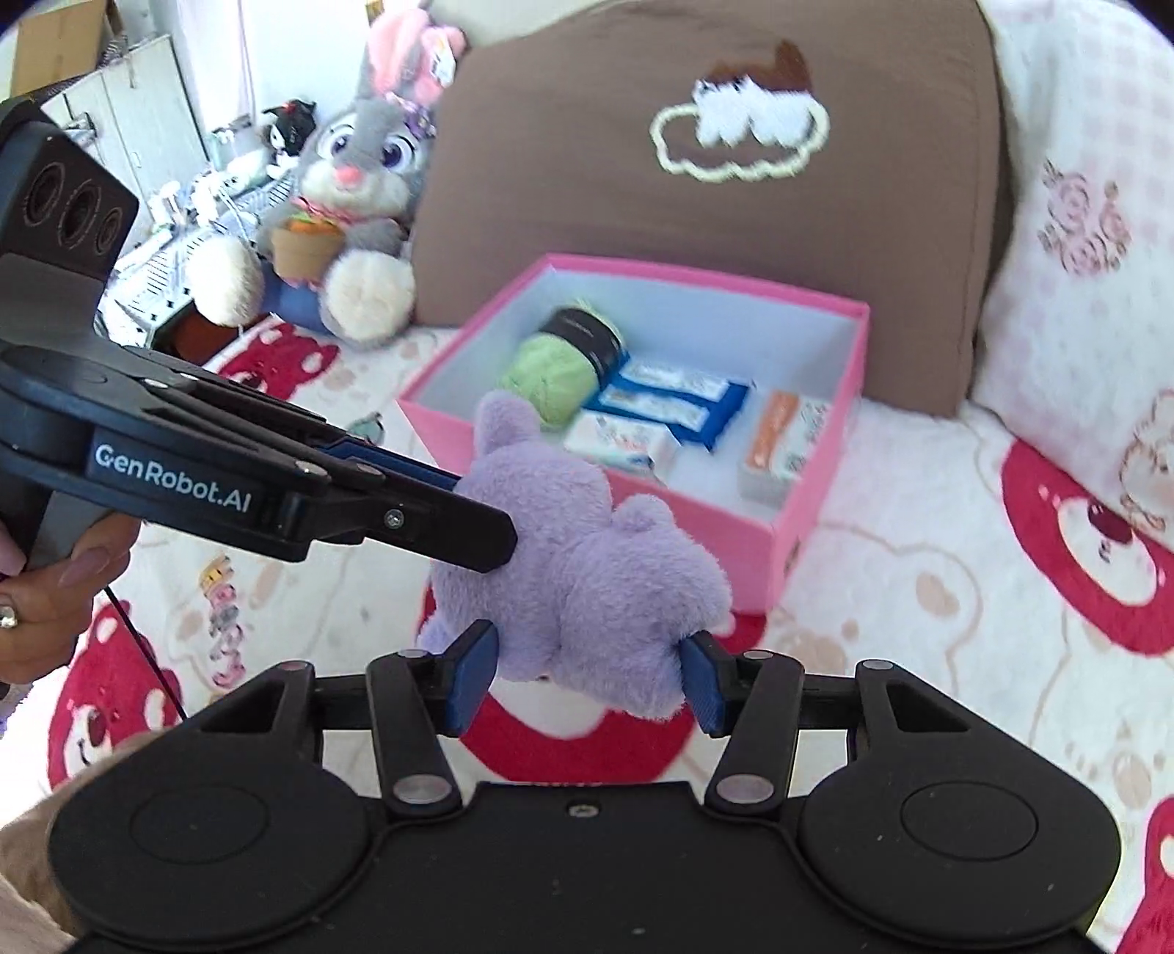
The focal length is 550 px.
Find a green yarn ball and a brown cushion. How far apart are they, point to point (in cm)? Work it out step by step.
Green yarn ball: at (551, 370), depth ≈ 43.2 cm
Brown cushion: at (698, 243), depth ≈ 39.8 cm
Offset in the image plane ≈ 15.7 cm
Depth offset = 43.2 − 39.8 = 3.4 cm
Straight-line distance = √(offset in the image plane² + depth offset²) = √(15.7² + 3.4²) = 16.1 cm
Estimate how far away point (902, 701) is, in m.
0.08
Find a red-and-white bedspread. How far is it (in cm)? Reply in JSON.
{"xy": [954, 587], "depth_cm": 30.5}
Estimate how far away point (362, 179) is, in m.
0.55
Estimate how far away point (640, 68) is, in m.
0.36
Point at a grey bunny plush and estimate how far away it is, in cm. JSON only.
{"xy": [360, 191], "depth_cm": 56.1}
